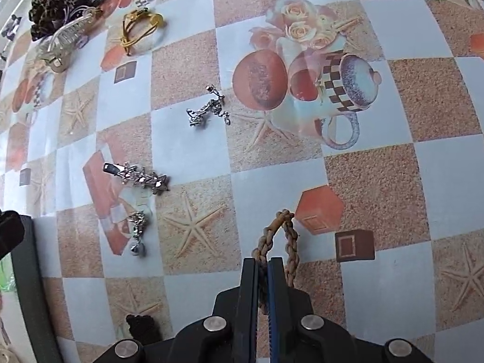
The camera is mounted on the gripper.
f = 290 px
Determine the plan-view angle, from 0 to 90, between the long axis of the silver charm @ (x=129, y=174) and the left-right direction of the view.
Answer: 19 deg
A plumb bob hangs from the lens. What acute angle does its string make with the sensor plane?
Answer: 72 deg
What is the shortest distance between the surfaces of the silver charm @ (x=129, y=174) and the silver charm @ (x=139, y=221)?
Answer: 0.7 inches
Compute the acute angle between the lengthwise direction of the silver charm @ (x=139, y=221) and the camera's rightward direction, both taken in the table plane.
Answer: 87 deg
